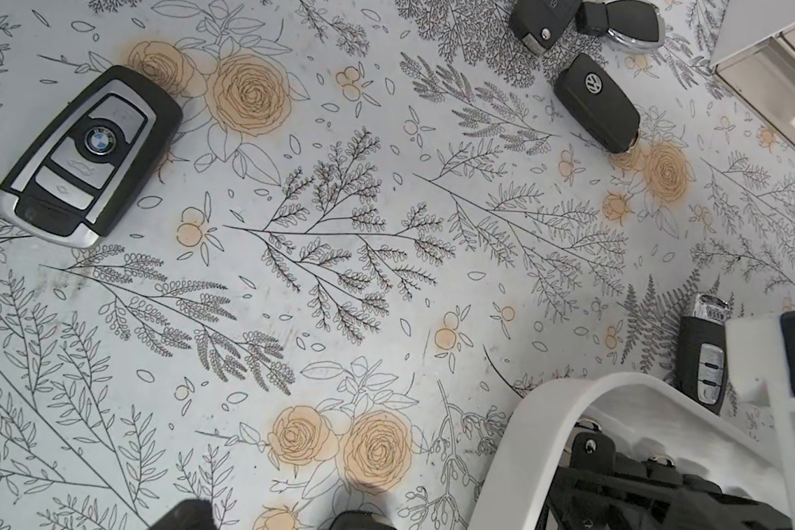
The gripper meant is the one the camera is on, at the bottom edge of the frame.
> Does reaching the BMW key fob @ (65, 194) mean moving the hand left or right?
Left
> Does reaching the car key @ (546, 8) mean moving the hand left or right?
Right
